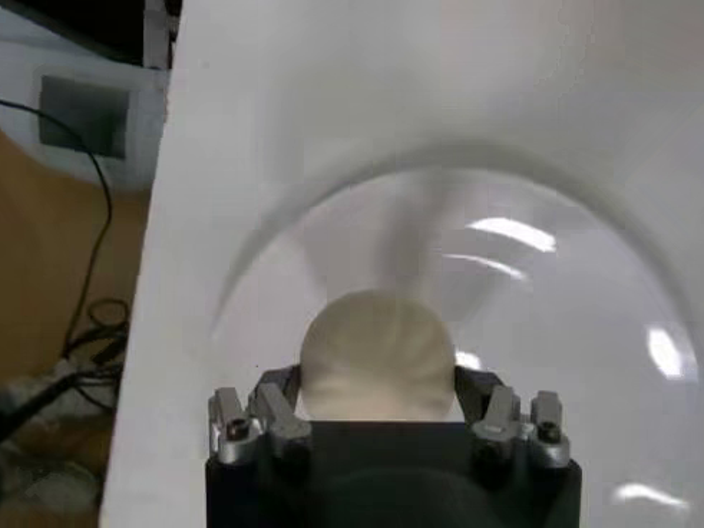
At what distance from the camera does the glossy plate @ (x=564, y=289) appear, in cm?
31
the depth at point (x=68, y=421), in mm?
1085
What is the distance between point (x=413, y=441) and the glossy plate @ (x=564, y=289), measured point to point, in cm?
20
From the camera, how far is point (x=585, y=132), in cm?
31
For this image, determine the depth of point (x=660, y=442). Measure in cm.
31
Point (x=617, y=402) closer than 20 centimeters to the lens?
no
